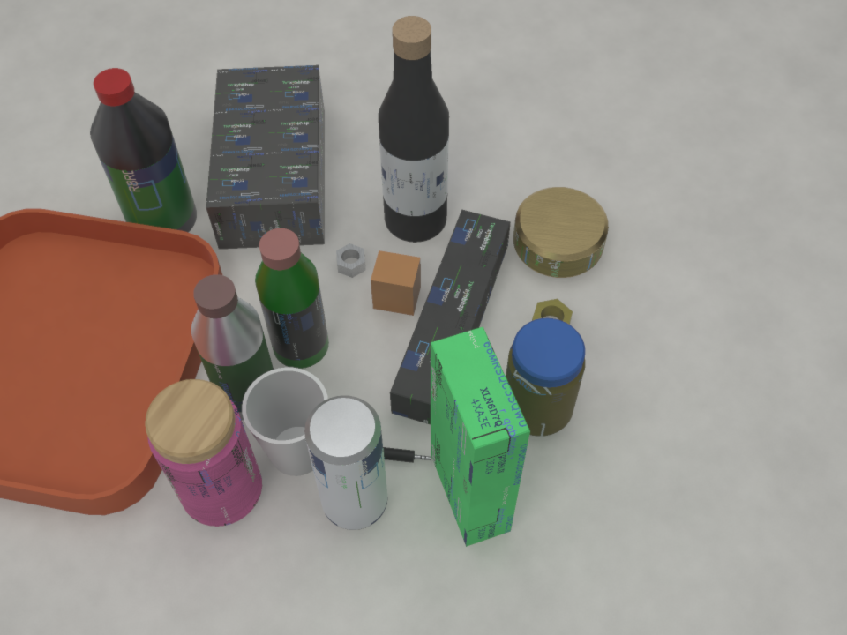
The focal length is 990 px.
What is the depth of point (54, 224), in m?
0.926
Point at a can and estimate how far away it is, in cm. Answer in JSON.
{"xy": [560, 232], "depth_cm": 89.5}
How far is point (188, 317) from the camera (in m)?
0.887
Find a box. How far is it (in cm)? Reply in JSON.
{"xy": [267, 155], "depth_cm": 90.8}
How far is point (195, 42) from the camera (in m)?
1.079
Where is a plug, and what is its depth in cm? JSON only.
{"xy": [402, 455], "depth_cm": 80.7}
